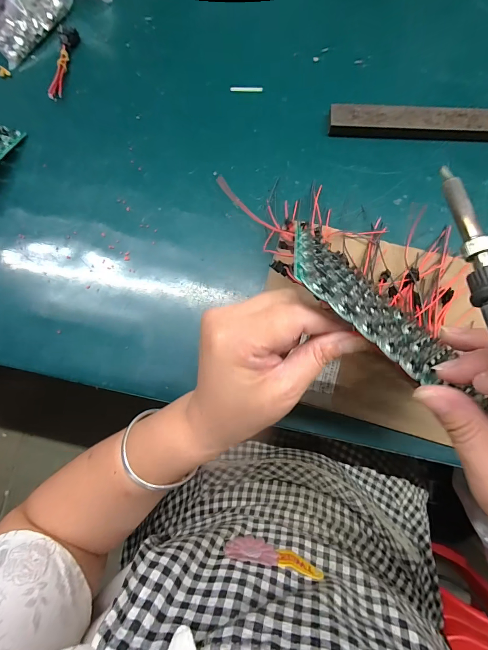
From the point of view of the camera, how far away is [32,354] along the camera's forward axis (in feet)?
1.05

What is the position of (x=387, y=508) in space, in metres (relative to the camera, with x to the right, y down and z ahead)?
(0.174, 0.222, 0.368)

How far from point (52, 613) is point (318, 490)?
239 millimetres

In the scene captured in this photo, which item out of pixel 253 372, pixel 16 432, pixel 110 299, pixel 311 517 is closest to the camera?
pixel 253 372

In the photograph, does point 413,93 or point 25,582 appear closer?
point 25,582

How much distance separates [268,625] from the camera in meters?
0.16

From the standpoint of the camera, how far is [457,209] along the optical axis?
6.27 inches

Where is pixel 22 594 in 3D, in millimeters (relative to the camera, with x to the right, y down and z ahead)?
(-141, 172, 194)

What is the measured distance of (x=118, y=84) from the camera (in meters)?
0.40

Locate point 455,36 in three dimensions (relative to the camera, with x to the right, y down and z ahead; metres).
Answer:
(0.278, -0.378, 0.399)

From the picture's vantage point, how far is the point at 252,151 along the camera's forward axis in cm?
37.2

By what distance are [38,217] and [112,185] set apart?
0.310ft

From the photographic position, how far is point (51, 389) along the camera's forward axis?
1.11 meters

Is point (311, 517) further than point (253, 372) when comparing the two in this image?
Yes

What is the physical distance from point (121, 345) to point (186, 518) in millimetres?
199

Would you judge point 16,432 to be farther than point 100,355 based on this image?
Yes

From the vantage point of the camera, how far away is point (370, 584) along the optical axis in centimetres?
22.3

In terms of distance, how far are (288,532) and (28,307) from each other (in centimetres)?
34.6

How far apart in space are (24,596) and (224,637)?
13.5 cm

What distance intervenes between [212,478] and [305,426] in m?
0.13

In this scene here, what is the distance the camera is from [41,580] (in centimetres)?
20.6

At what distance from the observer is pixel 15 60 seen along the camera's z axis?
0.41 m

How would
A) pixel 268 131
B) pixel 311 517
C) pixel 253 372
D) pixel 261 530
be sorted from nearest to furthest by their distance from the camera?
1. pixel 253 372
2. pixel 261 530
3. pixel 311 517
4. pixel 268 131
